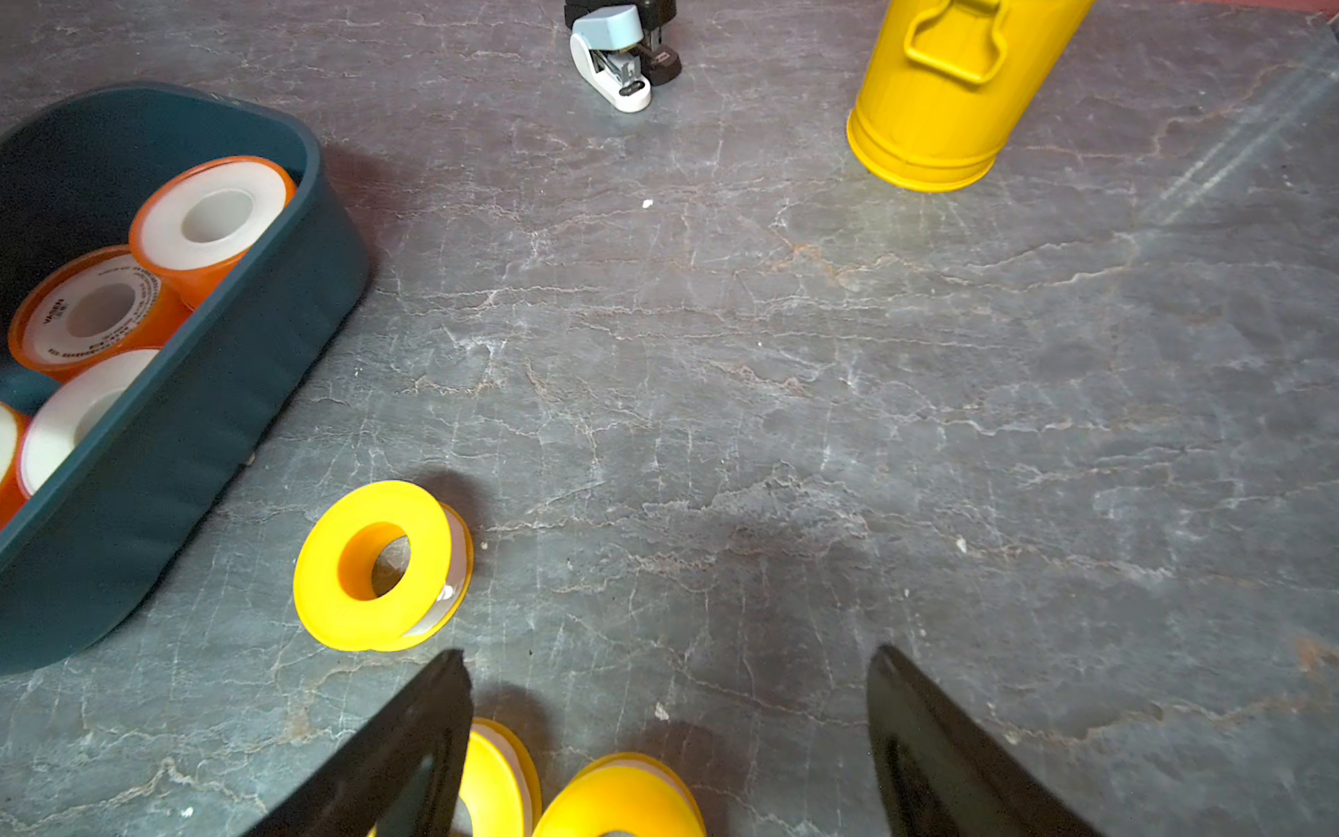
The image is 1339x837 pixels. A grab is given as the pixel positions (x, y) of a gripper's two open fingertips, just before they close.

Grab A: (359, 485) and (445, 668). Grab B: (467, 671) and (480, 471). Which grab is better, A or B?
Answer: A

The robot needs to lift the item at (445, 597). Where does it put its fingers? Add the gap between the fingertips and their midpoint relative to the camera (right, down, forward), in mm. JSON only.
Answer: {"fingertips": [[349, 683], [444, 474]], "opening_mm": 80, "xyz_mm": [-107, 62, 194]}

